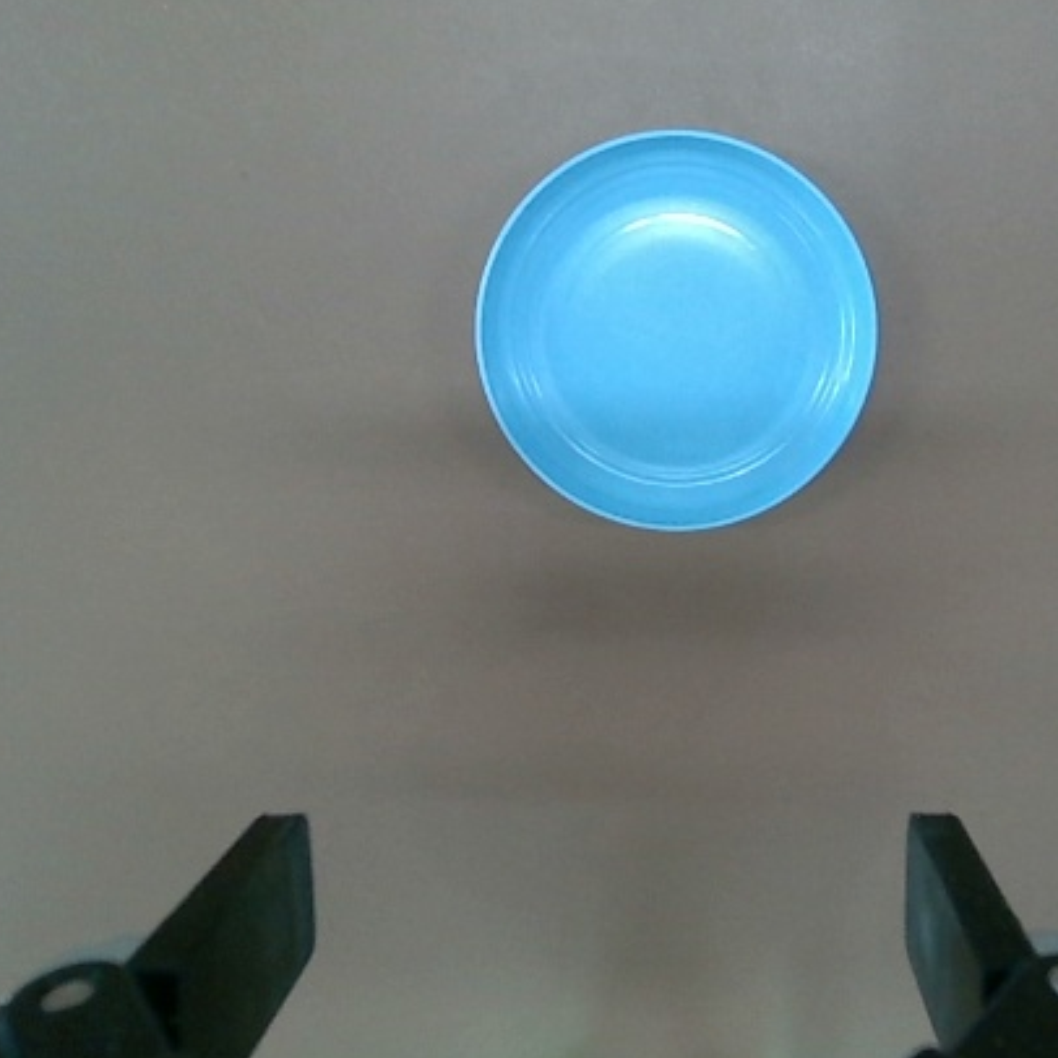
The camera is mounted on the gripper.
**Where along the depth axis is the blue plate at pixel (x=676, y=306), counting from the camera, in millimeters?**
It's roughly 514 mm from the lens.

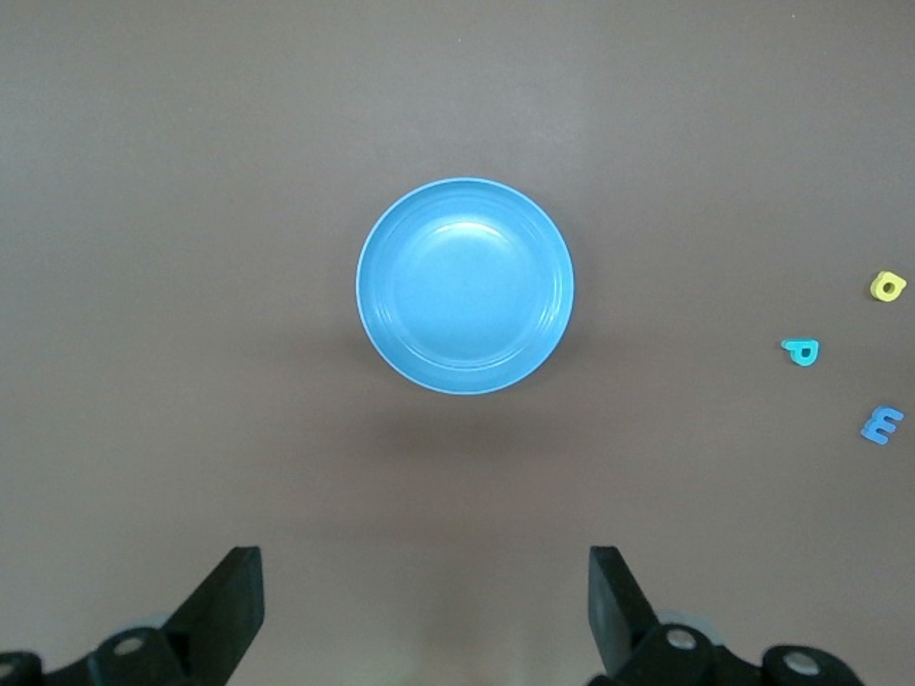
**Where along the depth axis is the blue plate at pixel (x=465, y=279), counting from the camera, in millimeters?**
It's roughly 521 mm from the lens.

